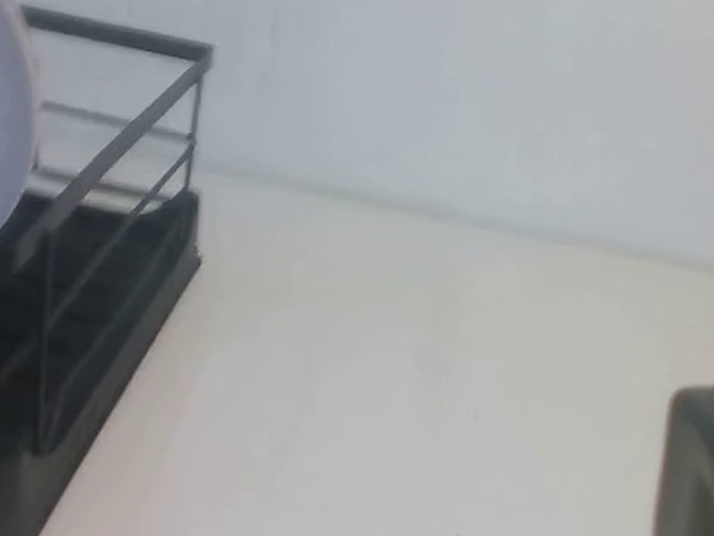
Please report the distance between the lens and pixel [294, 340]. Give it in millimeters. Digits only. 600
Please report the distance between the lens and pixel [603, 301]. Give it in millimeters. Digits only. 718
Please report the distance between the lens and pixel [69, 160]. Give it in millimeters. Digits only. 768
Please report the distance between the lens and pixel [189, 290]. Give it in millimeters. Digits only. 635
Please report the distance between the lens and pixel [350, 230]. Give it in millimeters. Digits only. 763
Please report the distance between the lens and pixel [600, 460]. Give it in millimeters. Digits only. 537
